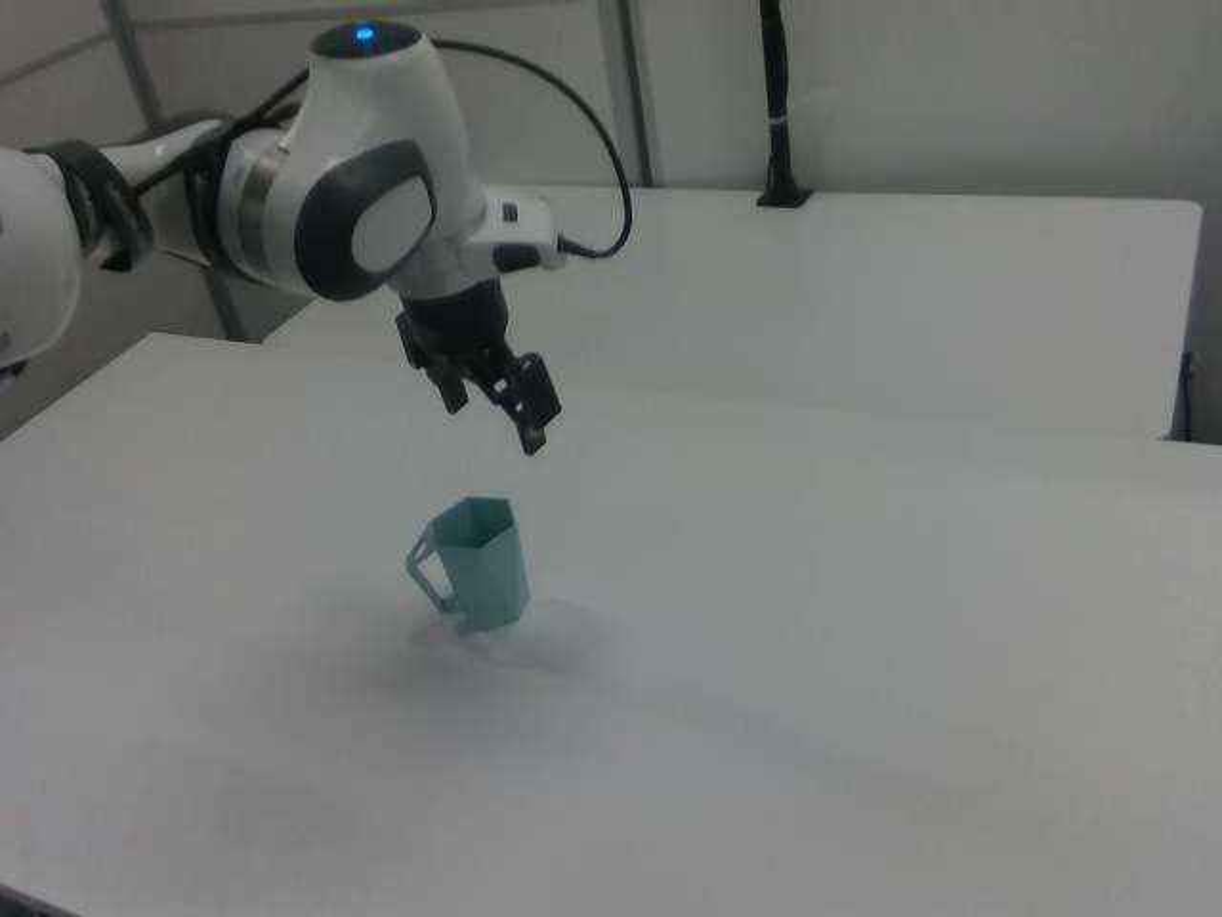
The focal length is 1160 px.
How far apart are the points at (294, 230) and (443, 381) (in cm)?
29.8
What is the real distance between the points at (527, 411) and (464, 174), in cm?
18.9
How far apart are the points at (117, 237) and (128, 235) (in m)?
0.009
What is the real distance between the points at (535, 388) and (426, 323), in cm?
9.3
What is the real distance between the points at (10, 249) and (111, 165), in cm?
19.2
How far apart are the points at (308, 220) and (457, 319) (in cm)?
17.9
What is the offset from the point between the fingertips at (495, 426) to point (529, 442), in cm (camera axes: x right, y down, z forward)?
3.1, 1.3, -4.0
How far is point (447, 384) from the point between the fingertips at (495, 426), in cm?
5.3
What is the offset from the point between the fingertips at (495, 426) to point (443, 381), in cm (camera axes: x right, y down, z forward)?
-4.2, -3.8, -0.5
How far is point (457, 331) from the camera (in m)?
0.837
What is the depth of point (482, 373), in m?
0.881
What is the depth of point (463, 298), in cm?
82.3
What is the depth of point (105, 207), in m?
0.669
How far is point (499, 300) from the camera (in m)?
0.850
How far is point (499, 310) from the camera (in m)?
0.851
